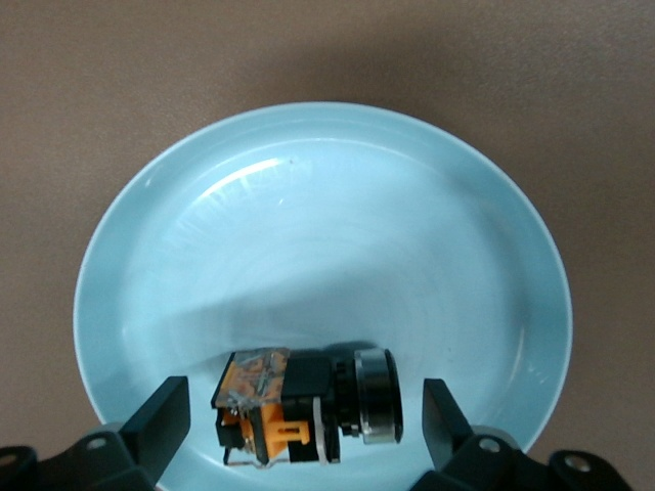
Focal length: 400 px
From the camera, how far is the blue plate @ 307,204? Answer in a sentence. The z-distance from the camera to the blue plate @ 307,204 is 15 cm.
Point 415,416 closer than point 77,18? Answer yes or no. No
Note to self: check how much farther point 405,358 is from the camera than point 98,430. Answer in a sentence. Measured from the camera, point 405,358 sits behind point 98,430 by 6 cm.
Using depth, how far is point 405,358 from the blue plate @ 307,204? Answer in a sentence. The Euclidean distance from point 405,358 to the blue plate @ 307,204 measures 8 cm.
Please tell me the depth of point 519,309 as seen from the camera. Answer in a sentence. From the viewpoint of this photo, point 519,309 is 15 cm away.
